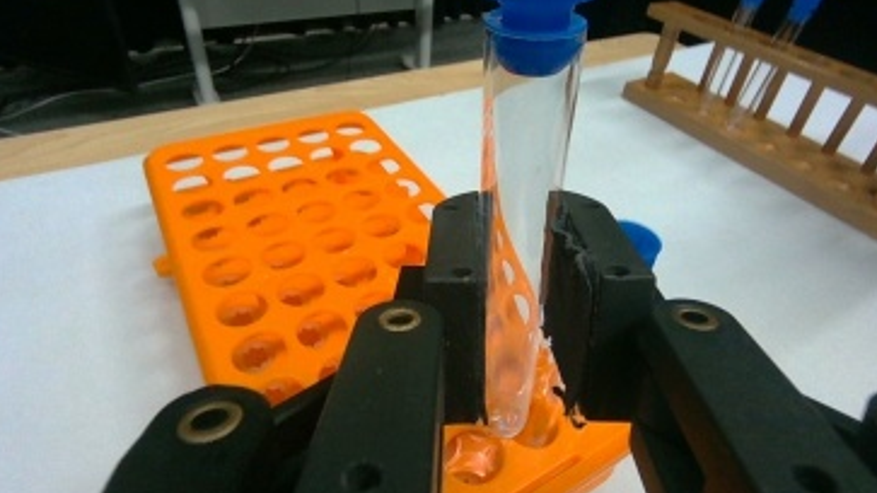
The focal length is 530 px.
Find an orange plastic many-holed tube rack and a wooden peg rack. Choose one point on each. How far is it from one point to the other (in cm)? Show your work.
Orange plastic many-holed tube rack: pixel (293, 201), depth ≈ 24.7 cm
Wooden peg rack: pixel (873, 201), depth ≈ 36.1 cm
Difference in the image plane ≈ 36.5 cm
Depth difference = 36.1 − 24.7 = 11.4 cm
Straight-line distance = √(difference in the image plane² + depth difference²) = √(36.5² + 11.4²) = 38.2 cm
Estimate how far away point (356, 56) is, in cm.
204.3
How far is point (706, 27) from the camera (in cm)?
40.9
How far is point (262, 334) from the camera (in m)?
0.185
